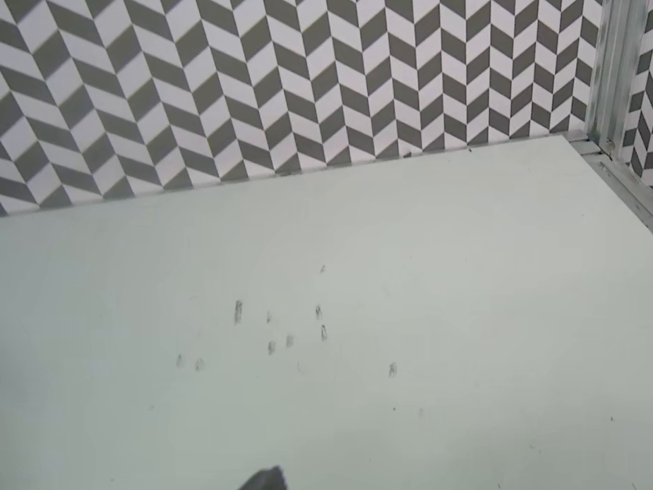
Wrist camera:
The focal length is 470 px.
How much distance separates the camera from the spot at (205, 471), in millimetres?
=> about 258 mm
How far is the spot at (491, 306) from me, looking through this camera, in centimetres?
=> about 30.5 cm
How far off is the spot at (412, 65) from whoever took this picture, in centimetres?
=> about 44.0 cm
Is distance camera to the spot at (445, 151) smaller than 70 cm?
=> yes
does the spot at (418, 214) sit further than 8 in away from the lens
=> yes
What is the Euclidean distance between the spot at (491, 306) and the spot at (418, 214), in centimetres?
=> about 11.1 cm
